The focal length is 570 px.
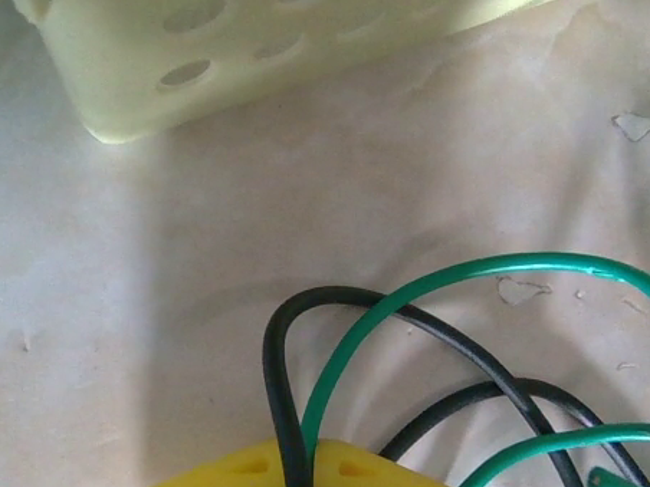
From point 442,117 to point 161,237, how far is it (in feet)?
0.200

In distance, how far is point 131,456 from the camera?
0.284 feet

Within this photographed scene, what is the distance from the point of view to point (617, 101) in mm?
132

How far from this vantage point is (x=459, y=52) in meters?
0.122

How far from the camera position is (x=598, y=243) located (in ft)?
0.400

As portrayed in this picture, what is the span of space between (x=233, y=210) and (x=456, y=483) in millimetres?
63

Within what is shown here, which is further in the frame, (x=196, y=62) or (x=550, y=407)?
(x=550, y=407)

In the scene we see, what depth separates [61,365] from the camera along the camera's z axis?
8.6cm

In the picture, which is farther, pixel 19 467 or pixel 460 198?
pixel 460 198

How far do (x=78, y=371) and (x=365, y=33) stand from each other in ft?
0.237

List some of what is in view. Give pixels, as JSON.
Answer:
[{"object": "black wire", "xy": [279, 359]}, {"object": "green wire", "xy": [496, 267]}]

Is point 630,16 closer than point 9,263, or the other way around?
point 9,263

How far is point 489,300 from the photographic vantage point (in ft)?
0.365

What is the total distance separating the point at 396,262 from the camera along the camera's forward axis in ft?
0.351

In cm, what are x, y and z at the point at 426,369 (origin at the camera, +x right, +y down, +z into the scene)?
(1.9, 2.3, 10.4)

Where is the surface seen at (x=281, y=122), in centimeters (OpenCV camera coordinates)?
(-0.8, -2.2, 10.6)

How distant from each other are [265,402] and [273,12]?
2.39 inches

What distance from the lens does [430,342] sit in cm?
10.6
